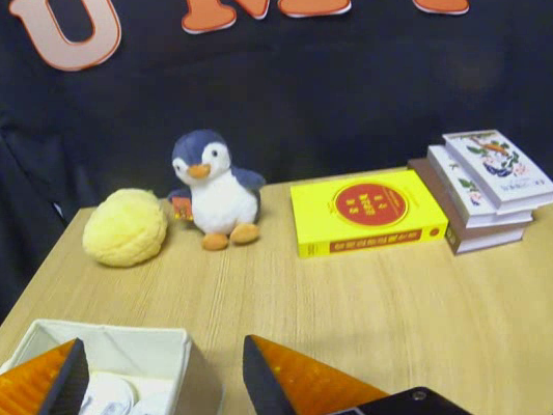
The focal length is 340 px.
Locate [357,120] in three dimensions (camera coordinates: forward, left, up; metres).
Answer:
(0.729, -0.191, 0.213)

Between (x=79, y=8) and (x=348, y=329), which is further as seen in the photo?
(x=79, y=8)

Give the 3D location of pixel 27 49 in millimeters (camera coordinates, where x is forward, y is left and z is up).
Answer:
(613, 597, 490)

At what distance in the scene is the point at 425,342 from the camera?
39.0 cm

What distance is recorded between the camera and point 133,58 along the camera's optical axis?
653 millimetres

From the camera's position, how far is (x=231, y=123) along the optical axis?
0.756m

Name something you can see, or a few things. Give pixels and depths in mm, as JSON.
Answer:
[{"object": "yellow fluffy ball", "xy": [125, 227], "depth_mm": 528}, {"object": "plush penguin", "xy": [216, 190], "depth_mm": 567}, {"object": "yellow book", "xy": [365, 212], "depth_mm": 579}, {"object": "open cream storage box", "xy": [184, 400], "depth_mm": 228}]

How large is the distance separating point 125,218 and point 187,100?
0.365 m

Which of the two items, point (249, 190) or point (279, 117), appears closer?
point (249, 190)

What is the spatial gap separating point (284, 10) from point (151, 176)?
0.592 meters

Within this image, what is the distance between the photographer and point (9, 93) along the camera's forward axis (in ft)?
2.202

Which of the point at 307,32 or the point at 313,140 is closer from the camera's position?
the point at 307,32

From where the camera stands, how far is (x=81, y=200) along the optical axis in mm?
931

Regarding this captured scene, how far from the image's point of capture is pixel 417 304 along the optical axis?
0.446 m

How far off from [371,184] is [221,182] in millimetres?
292

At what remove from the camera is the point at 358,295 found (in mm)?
477

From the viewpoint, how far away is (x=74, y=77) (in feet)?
2.238

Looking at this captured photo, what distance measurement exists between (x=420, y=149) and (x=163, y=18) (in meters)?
0.661
